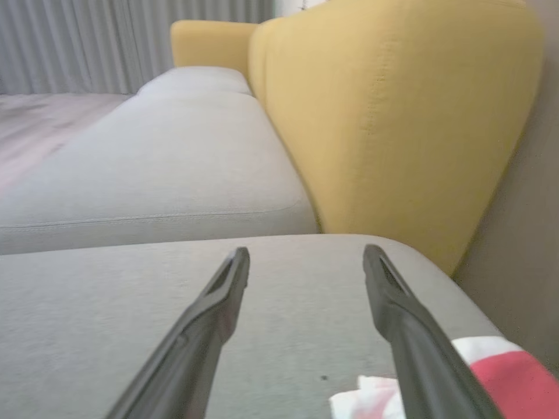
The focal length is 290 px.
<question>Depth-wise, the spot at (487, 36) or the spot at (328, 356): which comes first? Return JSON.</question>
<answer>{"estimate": "spot at (328, 356)"}</answer>
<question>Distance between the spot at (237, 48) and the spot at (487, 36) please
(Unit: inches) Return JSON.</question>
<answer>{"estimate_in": 93.5}</answer>
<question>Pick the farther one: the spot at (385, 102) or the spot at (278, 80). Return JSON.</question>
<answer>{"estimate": "spot at (278, 80)"}</answer>
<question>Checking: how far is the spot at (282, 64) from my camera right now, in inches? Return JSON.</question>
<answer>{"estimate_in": 39.8}</answer>
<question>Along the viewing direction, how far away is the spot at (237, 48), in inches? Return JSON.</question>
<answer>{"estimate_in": 94.7}</answer>
